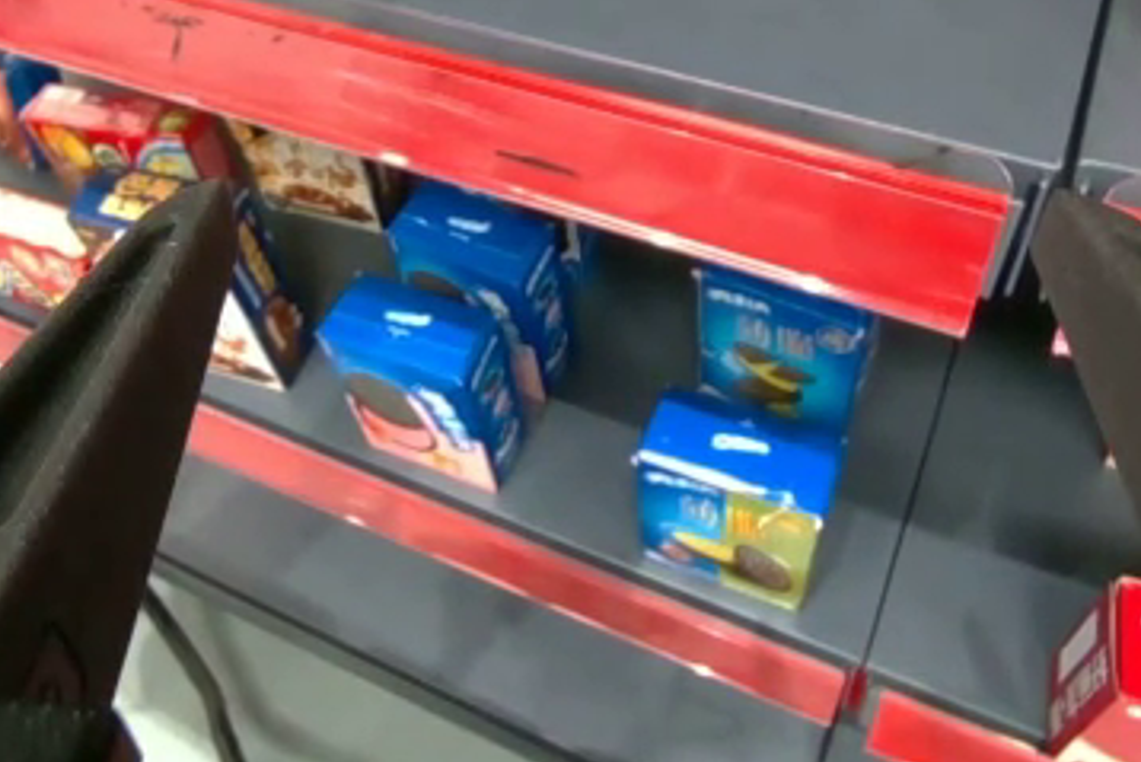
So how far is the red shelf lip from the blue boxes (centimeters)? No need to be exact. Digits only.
29

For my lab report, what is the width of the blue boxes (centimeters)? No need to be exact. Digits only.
10

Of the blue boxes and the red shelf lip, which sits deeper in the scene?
blue boxes

